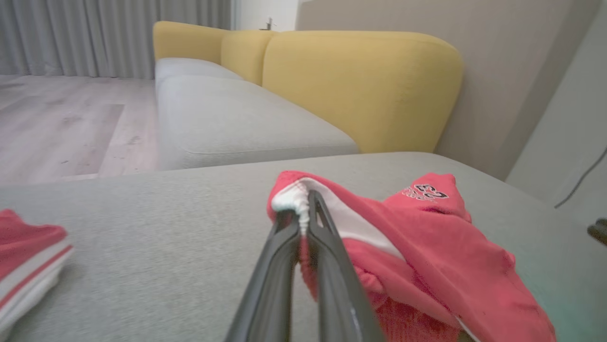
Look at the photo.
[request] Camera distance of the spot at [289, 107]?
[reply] Approx. 957 mm.
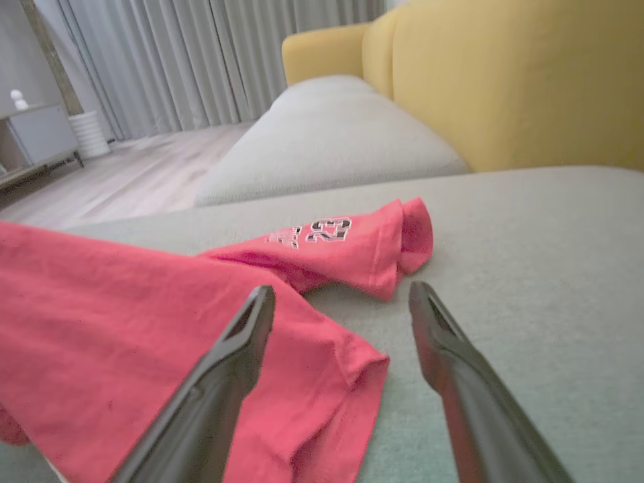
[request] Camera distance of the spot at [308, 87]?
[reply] Approx. 1971 mm.
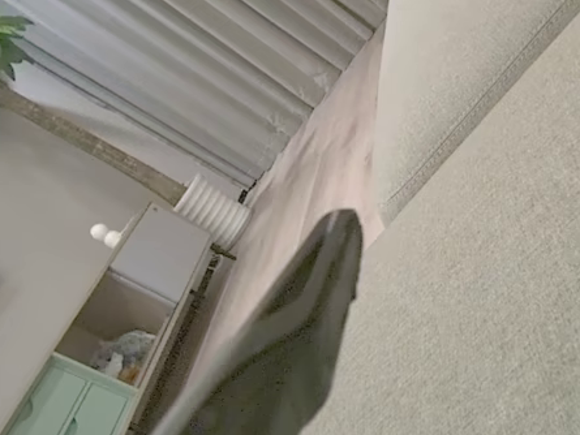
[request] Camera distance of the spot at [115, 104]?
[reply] Approx. 4364 mm.
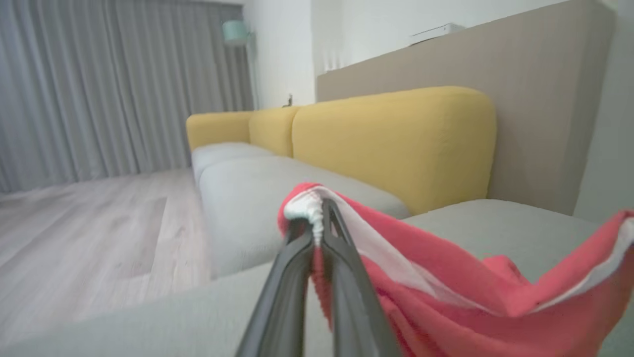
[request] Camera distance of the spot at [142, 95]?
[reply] Approx. 2917 mm.
